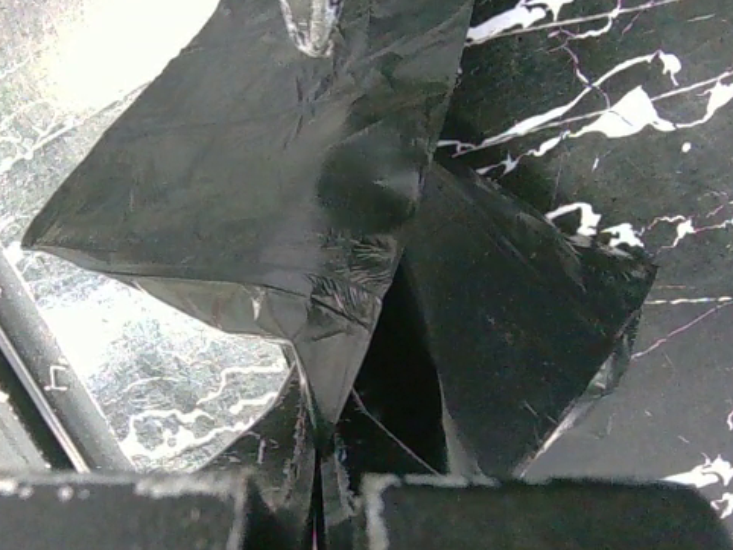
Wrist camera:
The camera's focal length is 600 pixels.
The estimated depth of the spot at pixel 63,140 from the camera is 24.2cm.
From the lens, the spot at pixel 266,392 is about 26.0cm away.
Checking the spot at pixel 625,464 against the spot at pixel 563,47, the one with less depth is the spot at pixel 563,47.
The camera's distance to the spot at pixel 187,383 comes out to 26.3cm.
The spot at pixel 266,392 and the spot at pixel 63,140 sit about 13.7cm from each other.
The distance between the lens and the spot at pixel 158,318 is 25.6cm.
